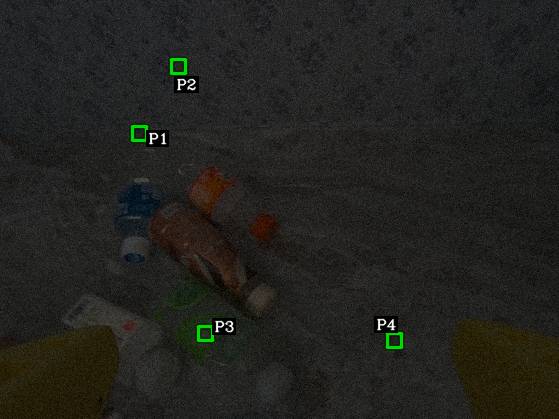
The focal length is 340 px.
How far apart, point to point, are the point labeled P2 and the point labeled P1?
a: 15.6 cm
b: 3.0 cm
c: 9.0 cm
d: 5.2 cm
a
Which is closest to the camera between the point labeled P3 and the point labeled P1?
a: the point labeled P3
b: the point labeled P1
a
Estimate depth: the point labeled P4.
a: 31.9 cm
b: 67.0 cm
a
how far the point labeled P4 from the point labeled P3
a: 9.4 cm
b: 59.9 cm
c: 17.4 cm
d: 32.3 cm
c
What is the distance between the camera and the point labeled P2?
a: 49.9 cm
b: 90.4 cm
a
